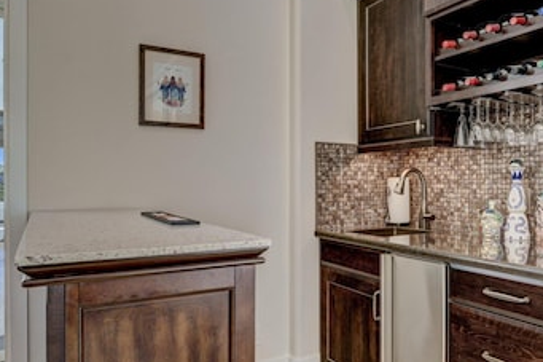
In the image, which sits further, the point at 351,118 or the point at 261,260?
the point at 351,118

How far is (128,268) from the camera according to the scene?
3.73ft

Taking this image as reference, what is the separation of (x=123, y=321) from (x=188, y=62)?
177cm

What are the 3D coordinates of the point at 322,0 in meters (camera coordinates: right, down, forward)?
(0.32, -1.08, 2.87)

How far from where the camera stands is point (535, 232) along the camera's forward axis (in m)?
2.11

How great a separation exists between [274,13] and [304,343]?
1.94 m

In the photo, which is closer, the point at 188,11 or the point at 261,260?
the point at 261,260

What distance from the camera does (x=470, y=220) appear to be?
2.50 metres

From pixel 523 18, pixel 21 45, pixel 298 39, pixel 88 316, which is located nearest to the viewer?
pixel 88 316

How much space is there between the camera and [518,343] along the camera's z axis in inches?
60.0

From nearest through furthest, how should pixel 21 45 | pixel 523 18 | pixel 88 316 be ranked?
1. pixel 88 316
2. pixel 523 18
3. pixel 21 45

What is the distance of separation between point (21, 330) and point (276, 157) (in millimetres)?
1497

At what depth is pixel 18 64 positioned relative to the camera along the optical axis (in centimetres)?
227

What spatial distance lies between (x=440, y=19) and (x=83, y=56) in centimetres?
172

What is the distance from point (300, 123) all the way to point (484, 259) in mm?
1415

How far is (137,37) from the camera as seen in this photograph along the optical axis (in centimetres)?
252

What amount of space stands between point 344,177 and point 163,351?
1.92m

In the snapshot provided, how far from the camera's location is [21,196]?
2267 millimetres

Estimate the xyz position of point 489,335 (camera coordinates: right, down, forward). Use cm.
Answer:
(79, 56, 164)

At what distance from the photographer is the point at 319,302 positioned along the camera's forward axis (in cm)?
281

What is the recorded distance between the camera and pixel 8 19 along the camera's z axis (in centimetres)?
227

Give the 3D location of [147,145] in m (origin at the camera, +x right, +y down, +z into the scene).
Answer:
(-0.61, -0.18, 2.53)

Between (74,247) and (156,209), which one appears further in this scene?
(156,209)
